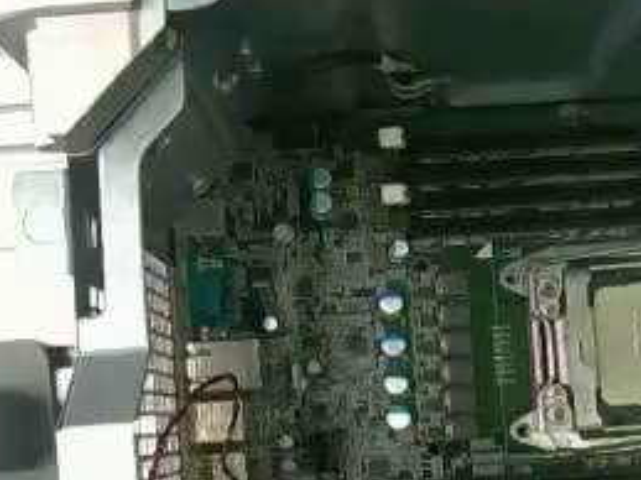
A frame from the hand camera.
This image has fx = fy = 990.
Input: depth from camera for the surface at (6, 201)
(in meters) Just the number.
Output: 0.392
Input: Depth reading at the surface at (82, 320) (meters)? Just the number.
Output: 0.226
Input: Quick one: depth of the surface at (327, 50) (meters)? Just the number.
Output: 0.305
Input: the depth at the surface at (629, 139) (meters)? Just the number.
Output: 0.361
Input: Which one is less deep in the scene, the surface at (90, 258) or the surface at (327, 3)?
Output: surface at (90, 258)
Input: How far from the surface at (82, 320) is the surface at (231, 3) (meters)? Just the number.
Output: 0.078
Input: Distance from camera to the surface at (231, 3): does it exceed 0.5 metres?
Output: No
